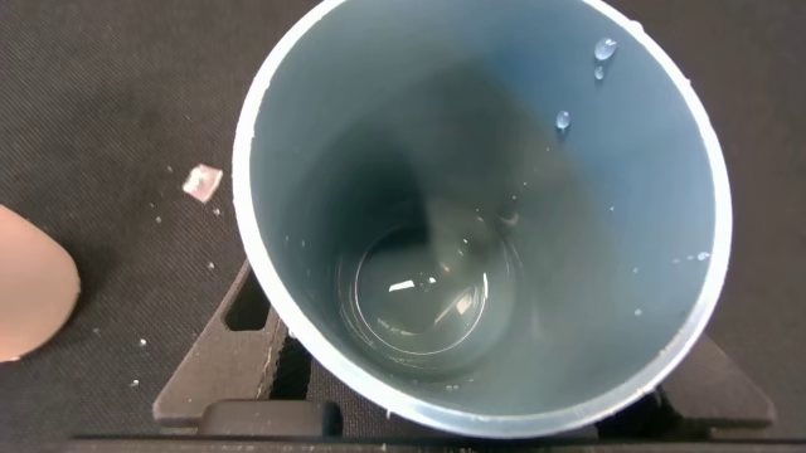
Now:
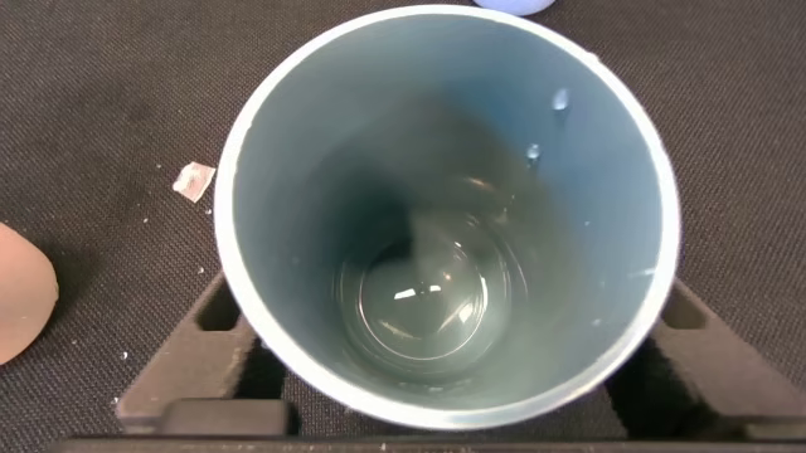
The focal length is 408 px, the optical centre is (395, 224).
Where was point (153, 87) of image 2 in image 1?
[161, 94]
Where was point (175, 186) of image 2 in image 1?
[185, 188]
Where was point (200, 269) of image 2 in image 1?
[210, 264]
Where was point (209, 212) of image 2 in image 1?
[217, 211]
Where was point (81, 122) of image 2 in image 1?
[94, 127]
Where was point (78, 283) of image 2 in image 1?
[97, 277]
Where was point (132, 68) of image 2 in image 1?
[142, 76]
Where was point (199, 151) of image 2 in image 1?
[206, 155]
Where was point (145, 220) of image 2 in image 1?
[157, 219]
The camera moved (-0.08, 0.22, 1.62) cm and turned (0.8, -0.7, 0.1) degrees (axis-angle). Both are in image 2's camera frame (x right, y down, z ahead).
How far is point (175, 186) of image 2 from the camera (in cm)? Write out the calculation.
In image 1: (185, 188)
Lens distortion: small
Without the rotation = (185, 188) rotated by (-0.8, 0.7, -0.1) degrees = (191, 194)
Shift in x = 191 − 175 = 16 px
Pixels from centre = 191 − 395 = -204 px
Depth = (focal length × move right − pixels from centre × move ahead) / shift = (408 × (-0.08) − (-204) × 1.62) / 16 = (-32.64 − (-330.48)) / 16 = 297.84 / 16 = 18.6 cm
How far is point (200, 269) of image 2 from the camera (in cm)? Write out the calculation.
In image 1: (210, 264)
Lens distortion: small
Without the rotation = (210, 264) rotated by (-0.8, 0.7, -0.1) degrees = (216, 270)
Shift in x = 216 − 200 = 16 px
Pixels from centre = 216 − 395 = -179 px
Depth = (focal length × move right − pixels from centre × move ahead) / shift = (408 × (-0.08) − (-179) × 1.62) / 16 = (-32.64 − (-289.98)) / 16 = 257.34 / 16 = 16.1 cm
